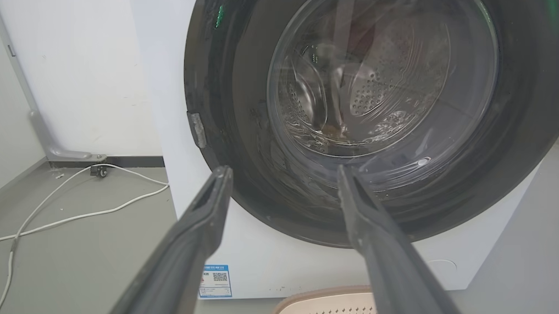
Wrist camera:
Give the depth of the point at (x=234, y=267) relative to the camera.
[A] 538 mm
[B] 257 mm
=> A
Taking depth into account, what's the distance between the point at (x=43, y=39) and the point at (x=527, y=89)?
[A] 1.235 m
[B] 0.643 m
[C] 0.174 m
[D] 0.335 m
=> A
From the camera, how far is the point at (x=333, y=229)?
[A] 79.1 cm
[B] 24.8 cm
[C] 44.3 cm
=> C
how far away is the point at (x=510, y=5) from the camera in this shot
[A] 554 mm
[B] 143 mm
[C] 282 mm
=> C
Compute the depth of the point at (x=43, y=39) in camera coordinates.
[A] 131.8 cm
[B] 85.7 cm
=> B
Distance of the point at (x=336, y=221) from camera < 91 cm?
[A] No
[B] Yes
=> B
